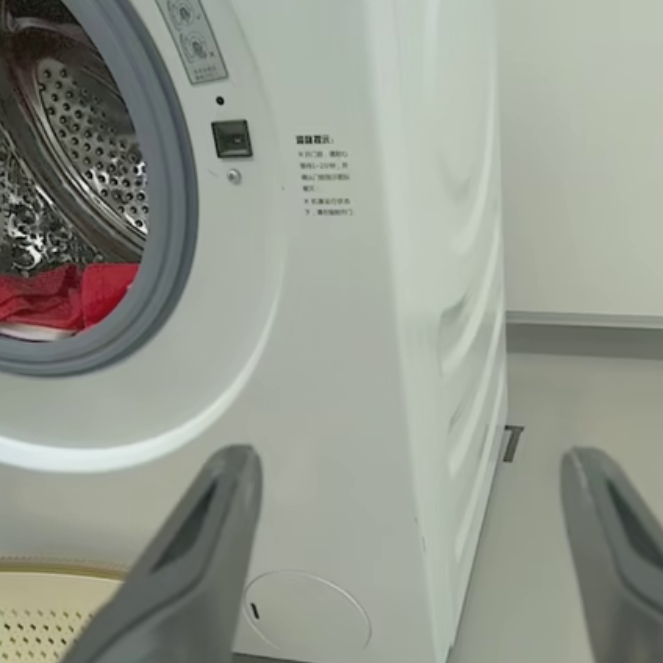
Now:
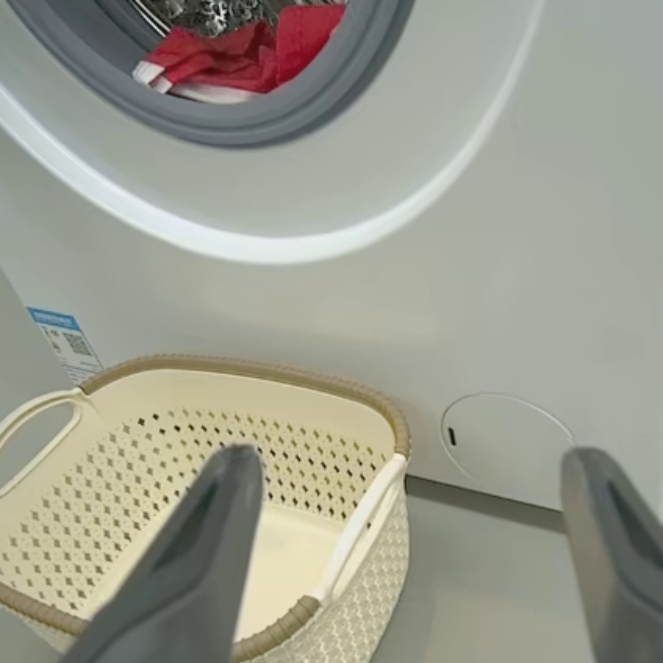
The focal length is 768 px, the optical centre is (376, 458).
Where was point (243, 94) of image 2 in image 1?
[54, 332]
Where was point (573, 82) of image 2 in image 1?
[314, 334]
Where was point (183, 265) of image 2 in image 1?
[0, 475]
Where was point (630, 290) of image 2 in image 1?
[384, 483]
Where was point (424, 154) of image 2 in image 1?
[208, 383]
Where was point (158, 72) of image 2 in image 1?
out of view
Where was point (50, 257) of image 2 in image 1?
out of view
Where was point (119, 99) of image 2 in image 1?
out of view
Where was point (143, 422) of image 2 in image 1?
out of view
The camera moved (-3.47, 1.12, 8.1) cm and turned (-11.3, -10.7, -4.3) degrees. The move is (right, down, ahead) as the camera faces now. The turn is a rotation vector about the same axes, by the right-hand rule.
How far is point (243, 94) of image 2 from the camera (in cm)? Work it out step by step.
Same point in image 1: (54, 332)
Lens distortion: small
Without the rotation = (54, 332) rotated by (11.3, 10.7, 4.3) degrees = (215, 162)
Shift in y = 162 - 94 = 68 px
Pixels from centre = 162 - 458 = -296 px
Depth = (focal length * move down - pixels from centre * move ahead) / shift = (768 * 1.12 - (-296) * 8.1) / 68 = (860.16 - (-2397.6)) / 68 = 3257.76 / 68 = 47.9 cm
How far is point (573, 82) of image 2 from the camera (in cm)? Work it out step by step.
Same point in image 1: (314, 334)
Lens distortion: small
Without the rotation = (314, 334) rotated by (11.3, 10.7, 4.3) degrees = (475, 171)
Shift in x = 475 - 573 = -98 px
Pixels from centre = 475 - 376 = 99 px
Depth = (focal length * move right - pixels from centre * move ahead) / shift = (768 * (-3.47) - 99 * 8.1) / (-98) = (-2664.96 - 801.9) / (-98) = -3466.86 / (-98) = 35.4 cm
